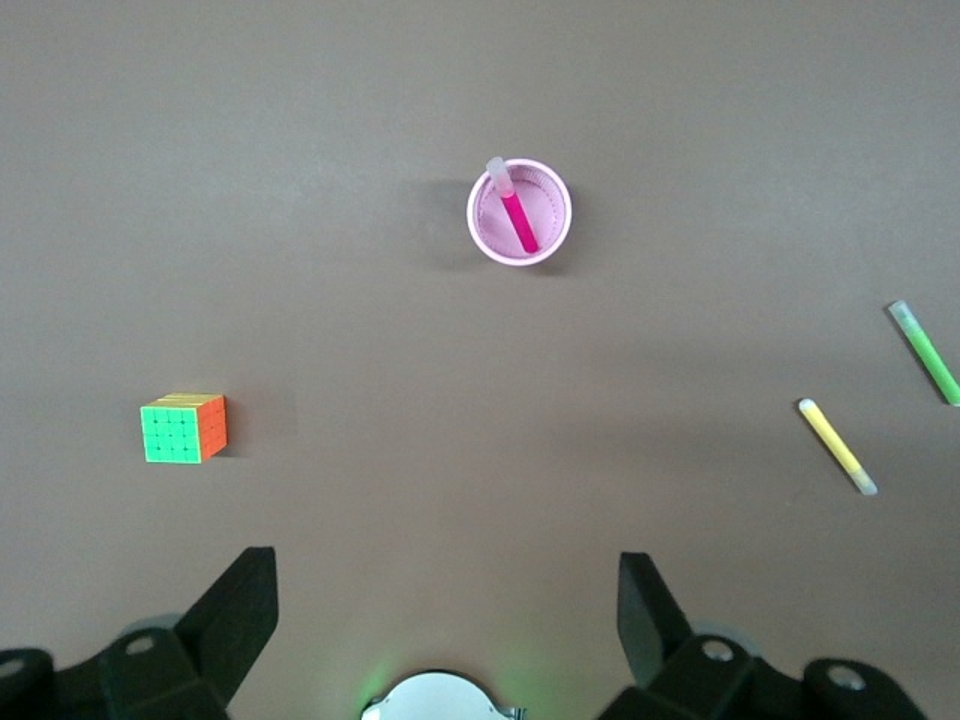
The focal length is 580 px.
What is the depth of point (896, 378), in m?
0.613
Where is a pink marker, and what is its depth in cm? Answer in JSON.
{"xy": [498, 171], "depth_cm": 48.4}
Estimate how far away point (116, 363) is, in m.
0.643
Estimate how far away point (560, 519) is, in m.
0.658
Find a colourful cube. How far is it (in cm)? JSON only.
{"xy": [185, 423], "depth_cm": 59.4}
